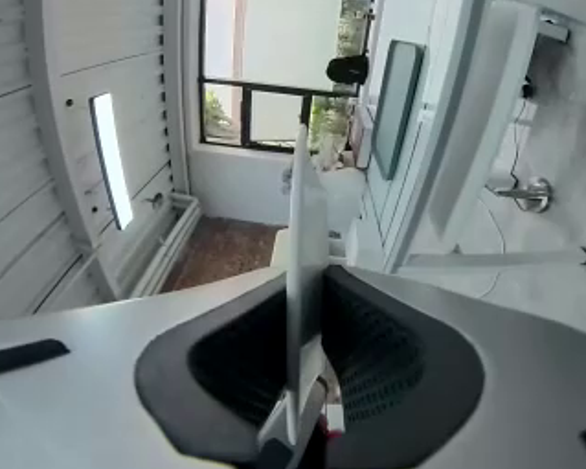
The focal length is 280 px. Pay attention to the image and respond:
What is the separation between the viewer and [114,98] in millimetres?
2288

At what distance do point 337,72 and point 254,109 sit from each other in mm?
1314

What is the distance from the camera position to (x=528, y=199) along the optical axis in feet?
3.152

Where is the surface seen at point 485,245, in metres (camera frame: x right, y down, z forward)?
(1.043, 0.122, 1.371)

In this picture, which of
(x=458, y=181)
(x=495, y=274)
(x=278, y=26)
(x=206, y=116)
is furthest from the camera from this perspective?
(x=206, y=116)

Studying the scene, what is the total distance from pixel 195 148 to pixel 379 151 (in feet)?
11.694

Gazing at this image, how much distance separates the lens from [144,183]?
10.800 ft

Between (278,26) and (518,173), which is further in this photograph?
(278,26)

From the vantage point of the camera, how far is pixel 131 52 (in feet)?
7.394

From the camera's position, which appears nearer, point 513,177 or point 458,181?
point 458,181

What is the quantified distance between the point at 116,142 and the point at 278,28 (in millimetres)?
2312

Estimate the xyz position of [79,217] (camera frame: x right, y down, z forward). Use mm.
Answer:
(-1736, -23, 2069)

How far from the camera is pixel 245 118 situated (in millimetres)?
3643

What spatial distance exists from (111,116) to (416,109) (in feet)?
7.355

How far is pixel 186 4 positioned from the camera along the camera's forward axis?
7.984ft

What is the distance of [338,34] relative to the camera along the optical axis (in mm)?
2736

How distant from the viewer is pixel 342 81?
2.911 m
